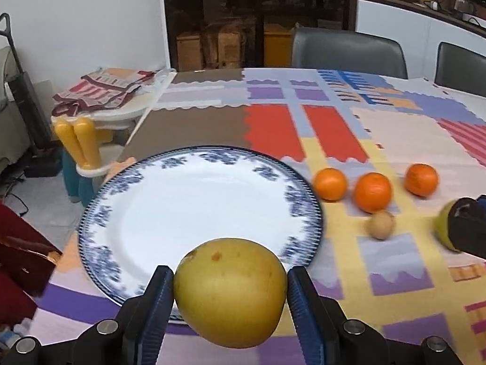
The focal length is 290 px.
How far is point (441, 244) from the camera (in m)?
0.220
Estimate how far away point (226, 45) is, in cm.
125.0
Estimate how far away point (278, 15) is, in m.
1.168
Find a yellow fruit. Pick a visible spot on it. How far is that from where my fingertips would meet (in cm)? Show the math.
Where the fingertips would meet: at (229, 274), depth ≈ 13.1 cm
Yellow fruit: at (229, 285), depth ≈ 10.0 cm
Forward = object depth − fingertip depth = 10.0 − 13.1 = -3.1 cm
Right of the fingertips ≈ 0.0 cm
Down from the fingertips ≈ -0.4 cm
Straight-line distance = √(forward² + right² + down²) = √((-3.1)² + 0.0² + (-0.4)²) = 3.1 cm
